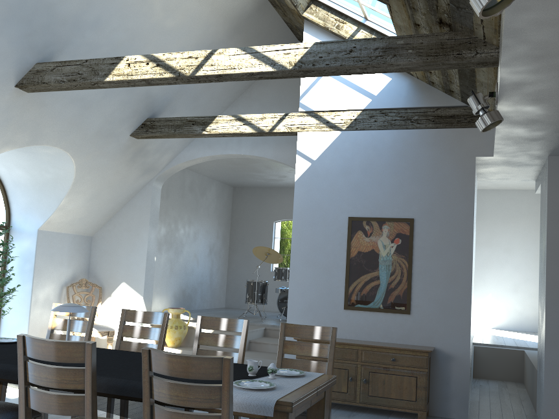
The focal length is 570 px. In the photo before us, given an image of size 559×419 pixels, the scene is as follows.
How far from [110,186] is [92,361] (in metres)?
5.83

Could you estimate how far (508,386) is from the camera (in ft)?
26.2

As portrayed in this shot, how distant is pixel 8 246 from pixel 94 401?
5.27m

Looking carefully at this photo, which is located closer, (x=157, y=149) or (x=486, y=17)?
(x=486, y=17)

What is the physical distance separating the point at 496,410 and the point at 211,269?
794 centimetres

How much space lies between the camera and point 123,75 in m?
5.41

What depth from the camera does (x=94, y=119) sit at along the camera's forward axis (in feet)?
22.9

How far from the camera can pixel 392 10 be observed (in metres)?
4.92

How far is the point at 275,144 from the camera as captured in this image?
8.33 metres

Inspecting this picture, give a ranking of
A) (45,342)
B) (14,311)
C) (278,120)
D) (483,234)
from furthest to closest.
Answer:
(483,234)
(14,311)
(278,120)
(45,342)

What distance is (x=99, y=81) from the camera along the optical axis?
549 centimetres

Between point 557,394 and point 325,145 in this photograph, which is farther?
point 325,145

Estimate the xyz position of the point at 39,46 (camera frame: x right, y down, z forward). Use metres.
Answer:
(-2.31, -1.57, 5.64)

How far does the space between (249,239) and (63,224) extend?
600 cm

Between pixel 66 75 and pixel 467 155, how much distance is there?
418 centimetres

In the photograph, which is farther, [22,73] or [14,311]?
[14,311]

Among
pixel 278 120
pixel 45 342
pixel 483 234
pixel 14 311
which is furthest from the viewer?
pixel 483 234

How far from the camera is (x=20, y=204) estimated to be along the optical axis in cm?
818

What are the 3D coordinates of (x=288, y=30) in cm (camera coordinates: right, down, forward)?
(13, -249, 805)

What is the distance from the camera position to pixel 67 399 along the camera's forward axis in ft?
9.45

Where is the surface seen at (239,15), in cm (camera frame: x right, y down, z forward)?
(-48, -239, 713)

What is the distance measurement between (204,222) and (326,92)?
259 inches

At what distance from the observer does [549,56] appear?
11.1ft
